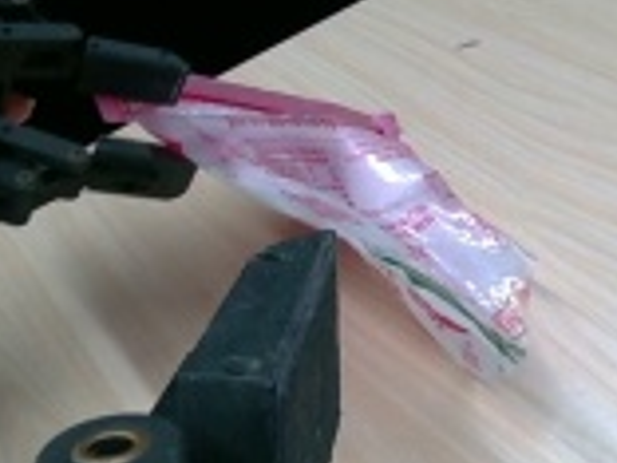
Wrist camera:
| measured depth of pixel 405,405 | 0.33 m. |
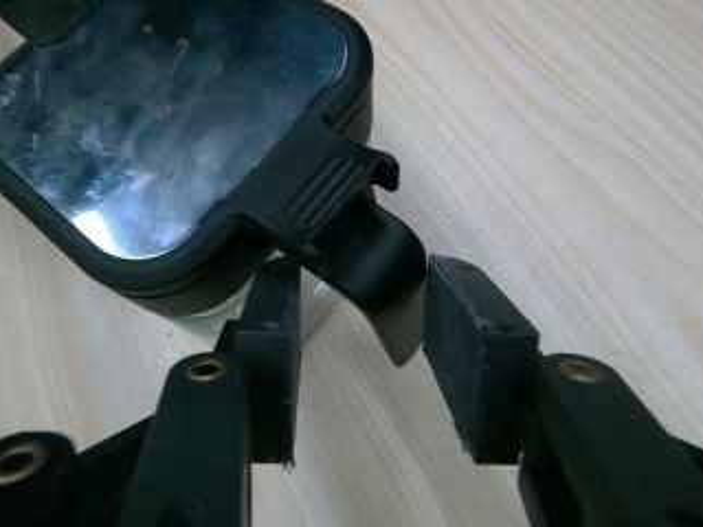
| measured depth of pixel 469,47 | 0.21 m. |
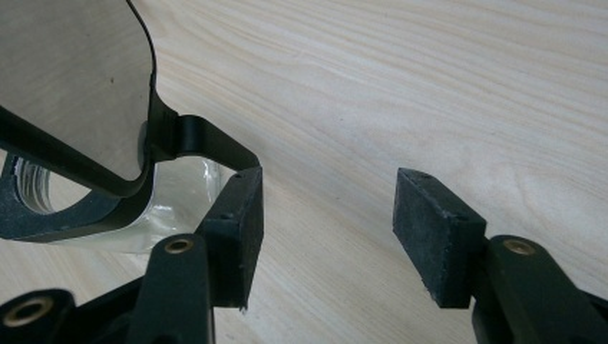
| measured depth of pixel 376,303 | 0.16 m. |
